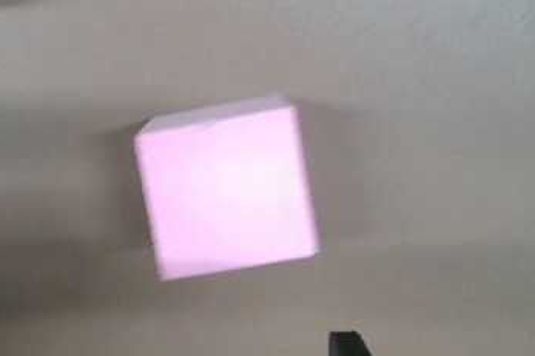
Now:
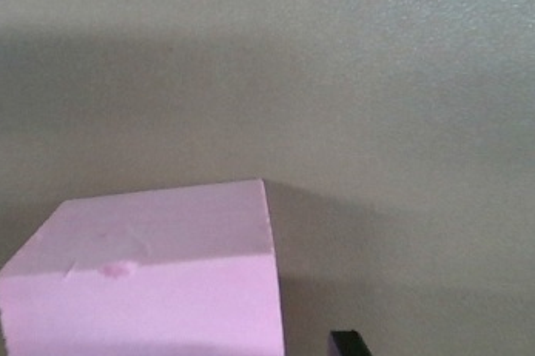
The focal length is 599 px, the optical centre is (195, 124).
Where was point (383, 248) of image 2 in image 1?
[357, 136]
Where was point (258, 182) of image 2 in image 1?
[275, 96]
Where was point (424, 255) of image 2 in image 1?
[384, 138]
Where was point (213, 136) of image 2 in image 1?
[245, 69]
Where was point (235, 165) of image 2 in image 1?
[259, 88]
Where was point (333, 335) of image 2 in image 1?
on the gripper
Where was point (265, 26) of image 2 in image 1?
out of view
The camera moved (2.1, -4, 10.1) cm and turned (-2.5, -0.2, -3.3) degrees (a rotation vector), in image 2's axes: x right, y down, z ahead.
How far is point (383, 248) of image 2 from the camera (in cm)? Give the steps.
In image 1: (357, 136)
Lens distortion: small
With the camera's turn undone = (357, 136) rotated by (2.5, 0.2, 3.3) degrees = (359, 119)
Parallax in y = 119 − 248 = -129 px
Pixels from centre = 119 − 124 = -5 px
Depth = (focal length × move down − pixels from centre × move ahead) ÷ parallax = (599 × (-4) − (-5) × 10.1) ÷ (-129) = (-2396 − (-50.5)) ÷ (-129) = -2345.5 ÷ (-129) = 18.2 cm
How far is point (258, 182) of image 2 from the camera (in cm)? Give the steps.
In image 1: (275, 96)
Lens distortion: small
With the camera's turn undone = (275, 96) rotated by (2.5, 0.2, 3.3) degrees = (280, 74)
Parallax in y = 74 − 182 = -108 px
Pixels from centre = 74 − 124 = -50 px
Depth = (focal length × move down − pixels from centre × move ahead) ÷ parallax = (599 × (-4) − (-50) × 10.1) ÷ (-108) = (-2396 − (-505)) ÷ (-108) = -1891 ÷ (-108) = 17.5 cm
